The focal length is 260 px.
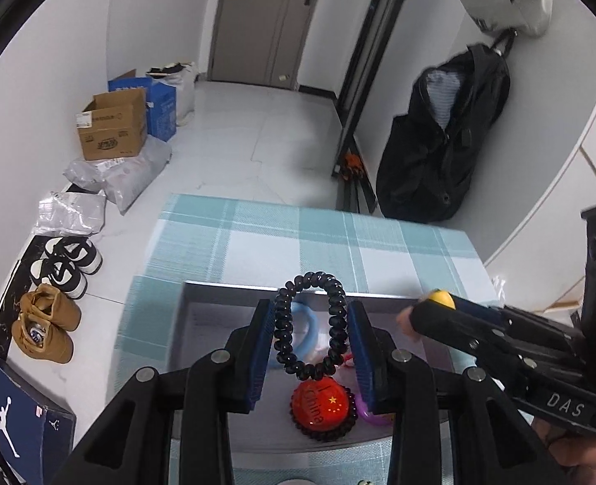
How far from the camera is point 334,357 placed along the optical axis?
111mm

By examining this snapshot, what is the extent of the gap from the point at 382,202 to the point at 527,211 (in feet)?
1.15

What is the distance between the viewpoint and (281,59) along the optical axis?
1.89m

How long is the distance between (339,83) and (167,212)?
2.35 meters

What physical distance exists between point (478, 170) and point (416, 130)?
0.18 meters

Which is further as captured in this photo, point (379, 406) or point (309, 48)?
point (309, 48)

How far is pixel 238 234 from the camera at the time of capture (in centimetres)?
26.7

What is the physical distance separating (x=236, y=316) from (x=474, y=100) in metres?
0.53

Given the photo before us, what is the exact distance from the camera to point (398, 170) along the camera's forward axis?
1.726 feet

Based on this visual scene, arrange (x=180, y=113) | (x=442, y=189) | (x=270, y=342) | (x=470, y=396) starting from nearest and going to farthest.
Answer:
(x=470, y=396) → (x=270, y=342) → (x=442, y=189) → (x=180, y=113)

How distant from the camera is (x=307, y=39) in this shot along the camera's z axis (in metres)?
1.74

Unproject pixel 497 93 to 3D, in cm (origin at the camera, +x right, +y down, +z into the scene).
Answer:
(37.9, -29.1, 31.4)

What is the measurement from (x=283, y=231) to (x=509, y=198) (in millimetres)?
440

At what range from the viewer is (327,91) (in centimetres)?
211.2

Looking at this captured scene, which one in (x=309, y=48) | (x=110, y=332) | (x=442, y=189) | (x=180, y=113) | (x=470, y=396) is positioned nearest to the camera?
(x=470, y=396)

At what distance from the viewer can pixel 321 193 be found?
1.08 m

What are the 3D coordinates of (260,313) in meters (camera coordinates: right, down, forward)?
(-0.017, 0.031, 0.107)

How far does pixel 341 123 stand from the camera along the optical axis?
1.74 meters

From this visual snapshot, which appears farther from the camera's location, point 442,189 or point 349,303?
point 442,189

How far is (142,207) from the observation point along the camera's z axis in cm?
81.4

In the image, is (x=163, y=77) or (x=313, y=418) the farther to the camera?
(x=163, y=77)

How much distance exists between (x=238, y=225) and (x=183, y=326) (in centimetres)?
14.8

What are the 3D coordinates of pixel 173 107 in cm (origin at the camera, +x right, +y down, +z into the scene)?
(-63.6, -67.9, 104.6)
